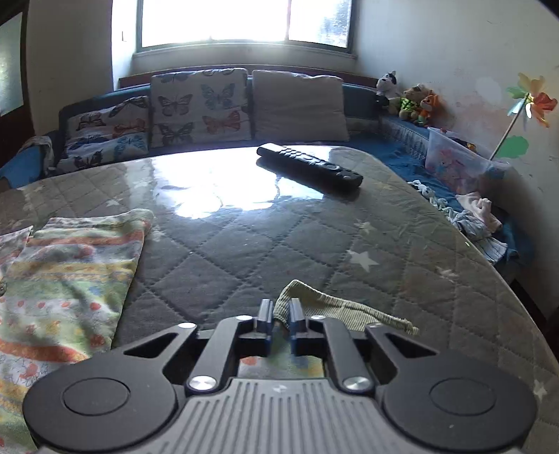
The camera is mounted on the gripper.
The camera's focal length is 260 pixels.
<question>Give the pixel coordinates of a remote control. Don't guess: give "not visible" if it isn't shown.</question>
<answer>(310,167)</answer>
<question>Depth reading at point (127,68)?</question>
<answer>about 1.58 m</answer>
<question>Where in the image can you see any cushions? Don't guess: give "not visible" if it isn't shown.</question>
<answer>(201,103)</answer>
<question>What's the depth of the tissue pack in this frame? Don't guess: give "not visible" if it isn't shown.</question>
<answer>not visible</answer>
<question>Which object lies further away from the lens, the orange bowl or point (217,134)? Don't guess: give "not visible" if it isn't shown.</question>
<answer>not visible</answer>
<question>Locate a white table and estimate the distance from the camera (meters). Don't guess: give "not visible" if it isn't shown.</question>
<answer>not visible</answer>
